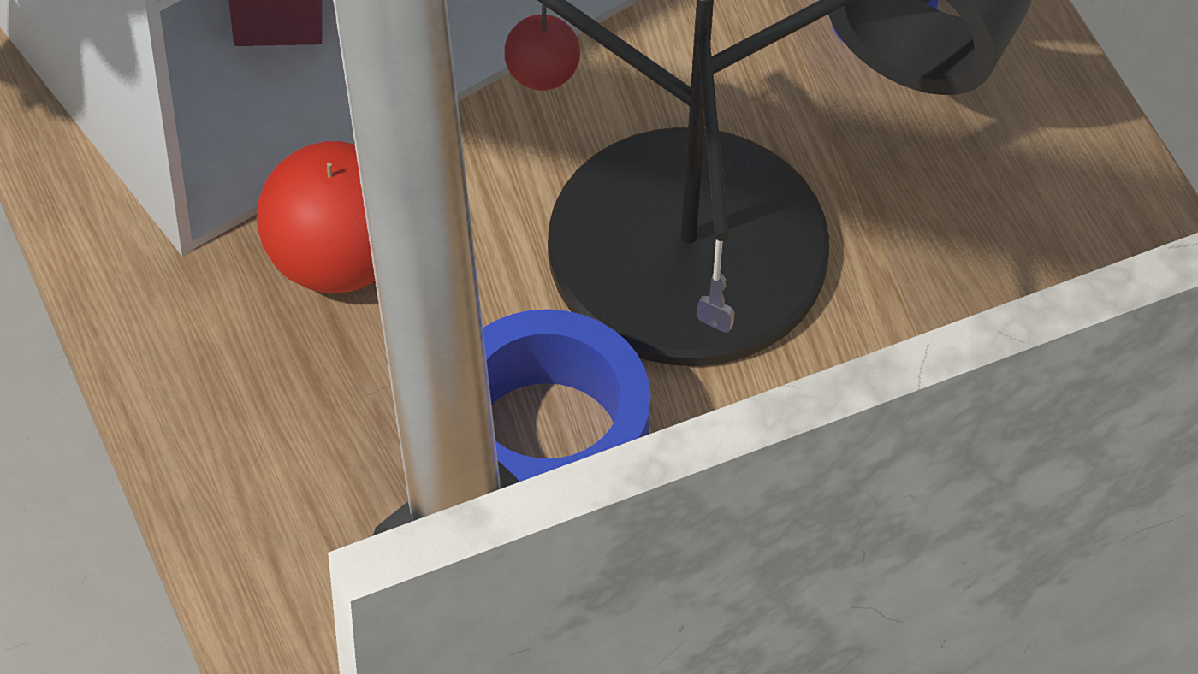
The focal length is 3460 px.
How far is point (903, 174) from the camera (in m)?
1.919
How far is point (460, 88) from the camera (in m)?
1.937
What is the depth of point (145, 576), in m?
2.835
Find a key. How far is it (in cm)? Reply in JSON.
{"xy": [715, 307], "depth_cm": 170.8}
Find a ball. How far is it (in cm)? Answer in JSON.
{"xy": [542, 52], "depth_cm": 178.8}
